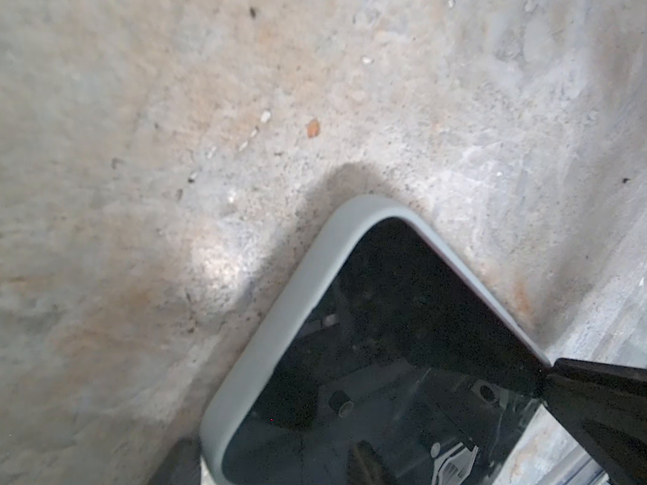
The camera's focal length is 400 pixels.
hand lateral shift for the phone: right 1.2 inches
the phone vertical displacement from TCP boresight, wrist camera: up 0.4 inches
